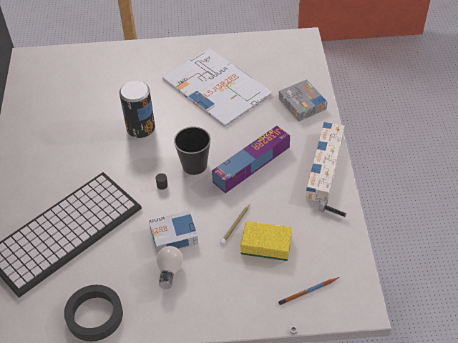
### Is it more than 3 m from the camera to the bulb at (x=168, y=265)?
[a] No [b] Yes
a

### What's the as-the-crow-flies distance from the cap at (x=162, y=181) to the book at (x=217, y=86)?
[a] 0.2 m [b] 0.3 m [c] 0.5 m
b

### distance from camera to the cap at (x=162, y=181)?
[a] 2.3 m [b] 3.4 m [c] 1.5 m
c

